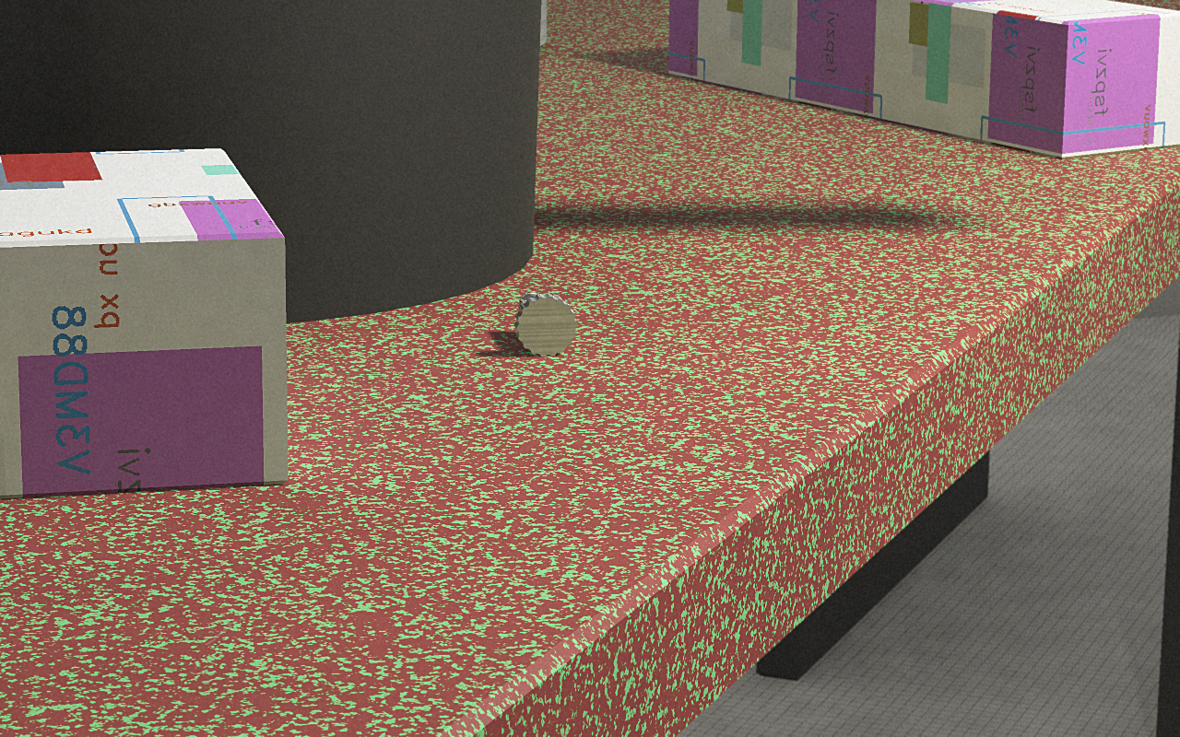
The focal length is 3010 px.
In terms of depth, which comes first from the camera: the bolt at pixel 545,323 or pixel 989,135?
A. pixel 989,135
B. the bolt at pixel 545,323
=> B
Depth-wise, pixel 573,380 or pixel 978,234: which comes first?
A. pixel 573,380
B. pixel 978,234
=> A
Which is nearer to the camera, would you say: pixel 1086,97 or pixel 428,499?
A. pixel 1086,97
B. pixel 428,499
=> B
